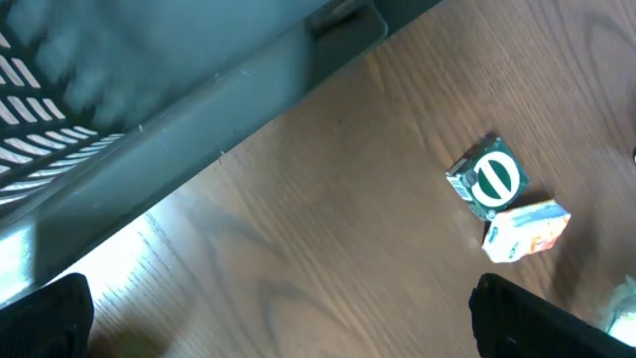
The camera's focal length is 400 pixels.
**Question:** Estimate the left/right move needed to align the gripper with the dark green Zam-Buk box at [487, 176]. Give it in centimetres. No need to be exact.
**Answer:** right by 21 cm

